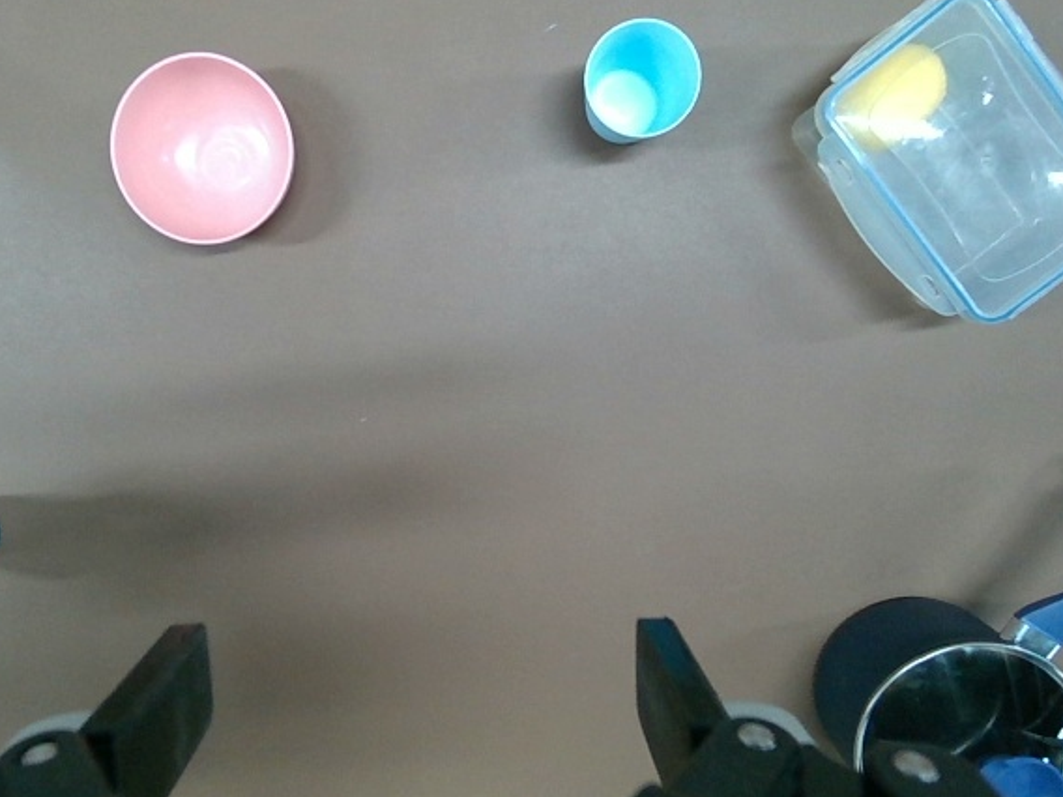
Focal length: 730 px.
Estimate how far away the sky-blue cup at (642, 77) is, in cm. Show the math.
True size ≈ 9.0 cm
Endpoints: (642, 19), (642, 139)
Size in the image = 139 − 19 = 120 px
Depth = focal length × true size / size in the image = 730 × 9.0 / 120 = 54.8 cm
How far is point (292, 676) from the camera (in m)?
0.624
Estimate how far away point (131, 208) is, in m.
0.577
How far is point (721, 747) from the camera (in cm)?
10.2
